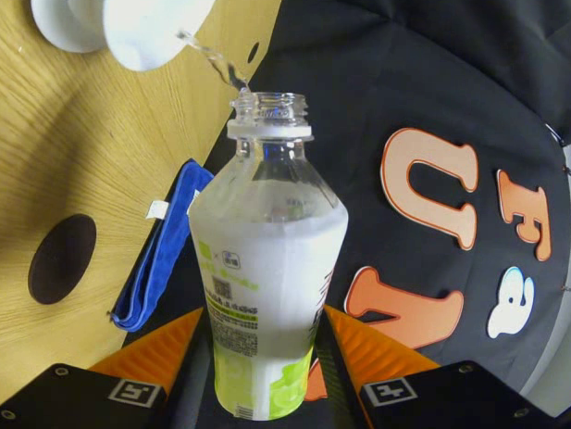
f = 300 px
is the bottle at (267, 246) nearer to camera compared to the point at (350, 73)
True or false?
True
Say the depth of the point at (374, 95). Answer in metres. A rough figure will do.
Close to 0.57 metres.
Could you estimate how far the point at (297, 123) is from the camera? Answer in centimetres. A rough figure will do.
The point at (297, 123) sits about 8 centimetres away.
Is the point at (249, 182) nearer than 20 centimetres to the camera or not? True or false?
True
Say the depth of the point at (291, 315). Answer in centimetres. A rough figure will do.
It's about 9 centimetres away.
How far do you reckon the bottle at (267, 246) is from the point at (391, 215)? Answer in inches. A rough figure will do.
roughly 19 inches
